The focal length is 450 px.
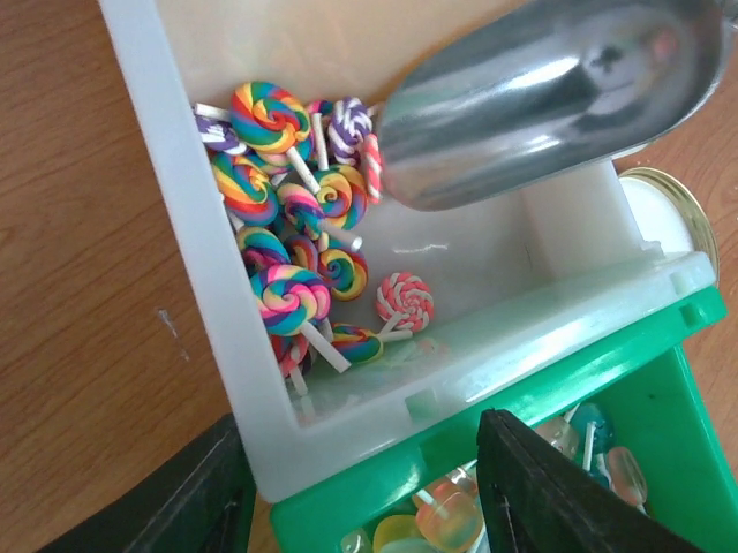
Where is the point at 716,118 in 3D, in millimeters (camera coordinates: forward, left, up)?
(285, -225, 103)

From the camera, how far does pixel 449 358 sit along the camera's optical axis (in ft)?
0.350

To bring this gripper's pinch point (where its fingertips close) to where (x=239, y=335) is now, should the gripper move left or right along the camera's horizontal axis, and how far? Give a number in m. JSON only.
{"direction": "left", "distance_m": 0.025}

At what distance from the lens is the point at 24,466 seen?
131 millimetres

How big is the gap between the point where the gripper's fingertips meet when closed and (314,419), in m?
0.013

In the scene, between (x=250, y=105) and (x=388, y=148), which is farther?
(x=388, y=148)

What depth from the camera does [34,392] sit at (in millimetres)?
135

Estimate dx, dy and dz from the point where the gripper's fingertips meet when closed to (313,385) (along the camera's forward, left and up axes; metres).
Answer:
(0.045, 0.017, 0.001)

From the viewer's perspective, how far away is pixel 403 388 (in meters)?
0.093

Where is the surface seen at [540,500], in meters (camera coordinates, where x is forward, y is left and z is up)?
(0.062, -0.024, -0.031)

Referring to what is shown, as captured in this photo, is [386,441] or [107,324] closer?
[386,441]

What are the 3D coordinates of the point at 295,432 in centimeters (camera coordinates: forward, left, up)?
(8.7, 1.3, -3.0)

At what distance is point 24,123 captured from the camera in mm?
147

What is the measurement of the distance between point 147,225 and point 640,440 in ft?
0.709

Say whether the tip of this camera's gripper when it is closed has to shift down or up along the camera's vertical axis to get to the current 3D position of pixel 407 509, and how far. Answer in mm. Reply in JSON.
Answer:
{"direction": "down", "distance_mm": 46}

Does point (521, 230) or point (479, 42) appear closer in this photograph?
point (479, 42)

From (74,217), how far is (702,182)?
0.325 metres

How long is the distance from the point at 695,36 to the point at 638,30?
1.6 centimetres

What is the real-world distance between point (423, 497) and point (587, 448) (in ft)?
0.273

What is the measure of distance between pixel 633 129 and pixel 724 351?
177 mm

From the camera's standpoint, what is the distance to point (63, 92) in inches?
6.03

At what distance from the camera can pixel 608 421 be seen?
0.656ft

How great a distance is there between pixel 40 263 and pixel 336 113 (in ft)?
0.365

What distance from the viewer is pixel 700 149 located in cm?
27.4

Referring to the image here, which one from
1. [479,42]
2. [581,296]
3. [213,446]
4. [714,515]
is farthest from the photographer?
[714,515]

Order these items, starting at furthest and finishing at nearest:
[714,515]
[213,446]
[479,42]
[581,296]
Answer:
[714,515]
[479,42]
[581,296]
[213,446]

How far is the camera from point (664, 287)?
0.417ft
